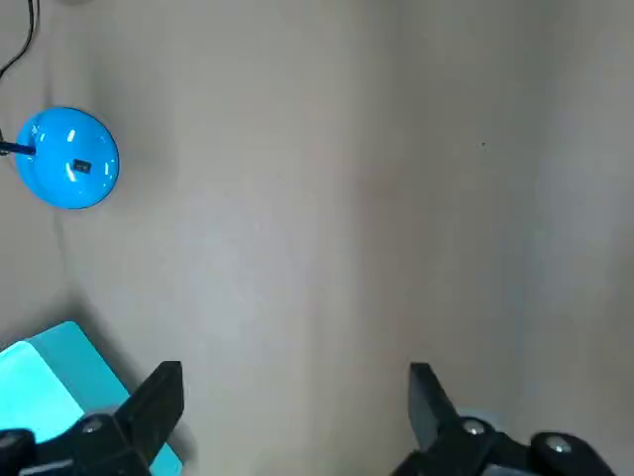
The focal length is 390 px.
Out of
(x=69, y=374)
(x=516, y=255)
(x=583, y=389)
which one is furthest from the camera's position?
(x=583, y=389)

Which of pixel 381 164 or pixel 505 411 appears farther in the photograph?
pixel 505 411

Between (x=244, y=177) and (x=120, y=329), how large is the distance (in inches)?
12.18

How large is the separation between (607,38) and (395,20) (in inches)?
11.67

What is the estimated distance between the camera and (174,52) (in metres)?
0.530

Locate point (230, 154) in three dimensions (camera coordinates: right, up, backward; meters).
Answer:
(-0.127, 0.129, -0.554)

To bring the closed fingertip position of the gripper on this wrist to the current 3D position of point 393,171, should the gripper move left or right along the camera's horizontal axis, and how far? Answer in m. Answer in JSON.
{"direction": "right", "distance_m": 0.117}

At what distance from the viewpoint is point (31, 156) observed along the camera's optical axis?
0.525 m

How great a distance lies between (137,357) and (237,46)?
492mm

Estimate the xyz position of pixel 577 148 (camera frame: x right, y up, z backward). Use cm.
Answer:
(37.7, 13.9, -55.6)

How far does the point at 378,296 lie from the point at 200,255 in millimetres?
277

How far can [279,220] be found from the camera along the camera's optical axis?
571 millimetres

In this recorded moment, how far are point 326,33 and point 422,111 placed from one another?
0.565 feet

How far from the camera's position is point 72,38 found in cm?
52.7

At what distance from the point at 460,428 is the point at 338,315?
50.4cm

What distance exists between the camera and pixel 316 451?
0.635 m

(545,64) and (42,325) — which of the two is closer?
(545,64)

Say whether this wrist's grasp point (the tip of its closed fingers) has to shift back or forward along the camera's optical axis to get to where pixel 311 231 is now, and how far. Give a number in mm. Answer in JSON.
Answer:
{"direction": "forward", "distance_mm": 417}

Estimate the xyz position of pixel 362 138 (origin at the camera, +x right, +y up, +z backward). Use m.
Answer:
(0.062, 0.151, -0.551)

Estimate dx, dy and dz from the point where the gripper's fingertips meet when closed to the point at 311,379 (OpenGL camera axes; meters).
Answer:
(-0.003, -0.166, -0.457)

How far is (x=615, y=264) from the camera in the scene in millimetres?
585

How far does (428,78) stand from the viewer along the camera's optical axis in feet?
1.767

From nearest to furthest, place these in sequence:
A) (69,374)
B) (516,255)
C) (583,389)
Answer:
(69,374) → (516,255) → (583,389)

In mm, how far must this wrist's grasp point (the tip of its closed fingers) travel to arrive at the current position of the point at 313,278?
429

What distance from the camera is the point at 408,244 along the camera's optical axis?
1.895 feet

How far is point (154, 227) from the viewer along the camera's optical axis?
0.571 meters
